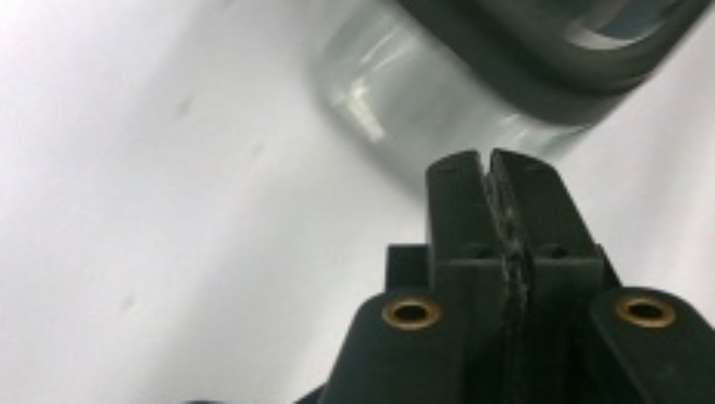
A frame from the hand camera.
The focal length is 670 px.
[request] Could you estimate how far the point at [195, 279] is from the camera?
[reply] 17.5 cm
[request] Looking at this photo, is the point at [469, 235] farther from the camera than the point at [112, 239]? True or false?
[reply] false
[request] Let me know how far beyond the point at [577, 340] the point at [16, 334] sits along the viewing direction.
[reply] 9.2 cm
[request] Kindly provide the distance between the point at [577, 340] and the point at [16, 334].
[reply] 14.0 cm
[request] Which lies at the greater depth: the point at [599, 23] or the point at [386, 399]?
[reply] the point at [599, 23]
